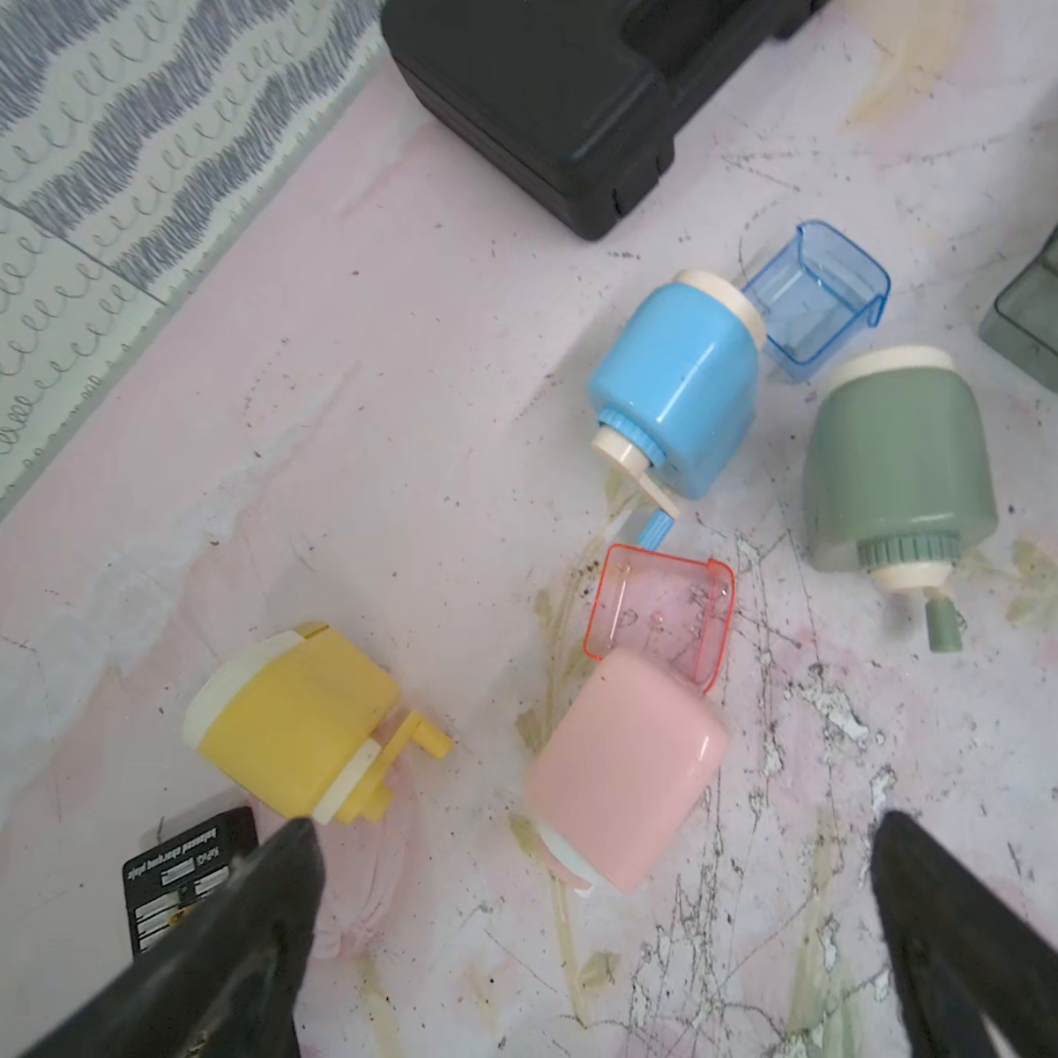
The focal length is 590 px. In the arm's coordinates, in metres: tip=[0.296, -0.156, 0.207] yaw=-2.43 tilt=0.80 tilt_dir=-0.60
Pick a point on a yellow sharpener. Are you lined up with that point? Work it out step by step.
Yellow sharpener: pixel (288, 711)
Spot straight below the gripper: (688, 774)
Offset right in the picture: about -0.159 m
Offset up in the picture: about 0.021 m
Picture right, in the arm's axes = (cos(yaw), sin(yaw)) = (cos(-2.43), sin(-2.43)) = (-0.757, -0.653)
Picture up, in the arm's axes = (-sin(yaw), cos(yaw)) = (0.653, -0.757)
Move = offset right * picture right + offset up * picture up = -0.159 * (-0.757, -0.653) + 0.021 * (0.653, -0.757) = (0.134, 0.088) m
New position = tip + move = (0.296, -0.156) + (0.134, 0.088) = (0.430, -0.068) m
Length of the move = sqrt(0.134^2 + 0.088^2) = 0.160 m
Lined up (within 0.02 m)? 0.160 >= 0.02, so no
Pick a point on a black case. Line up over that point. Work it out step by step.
Black case: pixel (570, 85)
Spot straight below the gripper: (688, 774)
Offset right in the picture: about -0.044 m
Offset up in the picture: about 0.303 m
Picture right, in the arm's axes = (cos(yaw), sin(yaw)) = (cos(-2.43), sin(-2.43)) = (-0.757, -0.653)
Picture up, in the arm's axes = (-sin(yaw), cos(yaw)) = (0.653, -0.757)
Move = offset right * picture right + offset up * picture up = -0.044 * (-0.757, -0.653) + 0.303 * (0.653, -0.757) = (0.231, -0.201) m
New position = tip + move = (0.296, -0.156) + (0.231, -0.201) = (0.527, -0.357) m
Length of the move = sqrt(0.231^2 + (-0.201)^2) = 0.306 m
Lined up before moving (within 0.02 m)? 0.306 >= 0.02, so no
